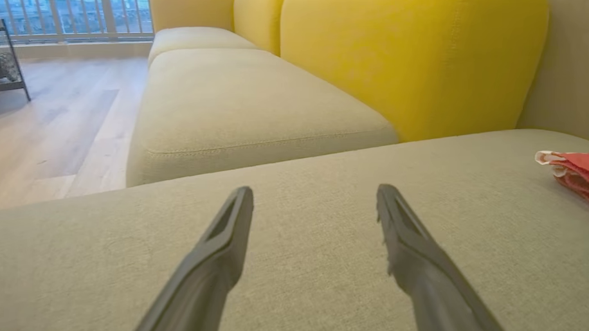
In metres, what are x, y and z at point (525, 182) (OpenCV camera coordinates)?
(0.292, 0.021, 0.377)

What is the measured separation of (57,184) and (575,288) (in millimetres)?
1371

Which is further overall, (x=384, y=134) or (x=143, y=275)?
(x=384, y=134)

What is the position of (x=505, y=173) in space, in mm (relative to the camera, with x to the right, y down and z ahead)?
(280, 10, 398)

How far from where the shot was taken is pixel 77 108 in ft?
6.022

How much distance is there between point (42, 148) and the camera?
1350 millimetres

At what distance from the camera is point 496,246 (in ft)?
0.889

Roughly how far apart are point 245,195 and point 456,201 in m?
0.304

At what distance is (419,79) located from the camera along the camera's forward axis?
685mm

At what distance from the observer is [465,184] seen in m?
0.367

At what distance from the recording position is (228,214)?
0.094m

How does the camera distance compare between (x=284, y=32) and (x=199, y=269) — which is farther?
(x=284, y=32)

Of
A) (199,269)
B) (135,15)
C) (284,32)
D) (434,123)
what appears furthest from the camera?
(135,15)

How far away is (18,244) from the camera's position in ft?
0.942

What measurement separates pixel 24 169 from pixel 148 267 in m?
1.297

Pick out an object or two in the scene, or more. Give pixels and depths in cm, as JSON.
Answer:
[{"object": "yellow backrest", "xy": [415, 38], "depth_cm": 68.2}]

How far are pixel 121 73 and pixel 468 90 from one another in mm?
2730

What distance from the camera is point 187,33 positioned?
208.3 cm
